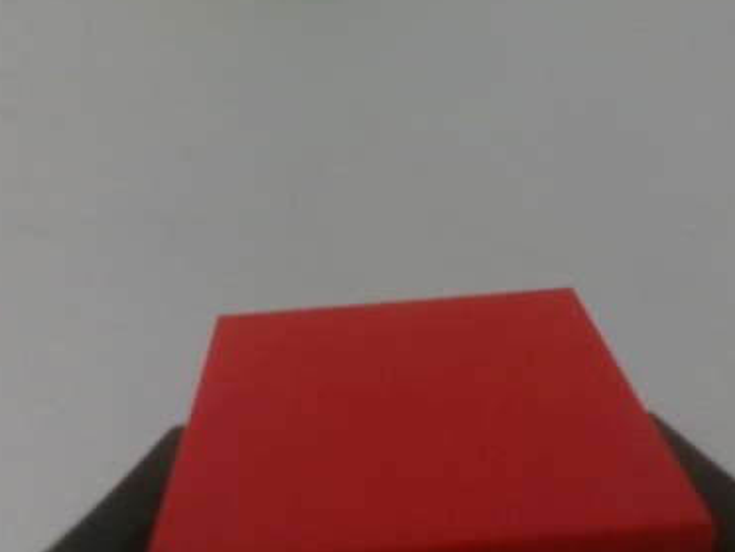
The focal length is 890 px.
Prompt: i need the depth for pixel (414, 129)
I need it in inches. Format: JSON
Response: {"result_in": 9.5}

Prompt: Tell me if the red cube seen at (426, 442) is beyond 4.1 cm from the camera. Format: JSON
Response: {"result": true}

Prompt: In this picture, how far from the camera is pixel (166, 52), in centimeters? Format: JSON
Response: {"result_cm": 23.5}

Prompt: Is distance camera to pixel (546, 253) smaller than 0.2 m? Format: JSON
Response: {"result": false}

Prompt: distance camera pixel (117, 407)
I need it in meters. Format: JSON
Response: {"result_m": 0.247}

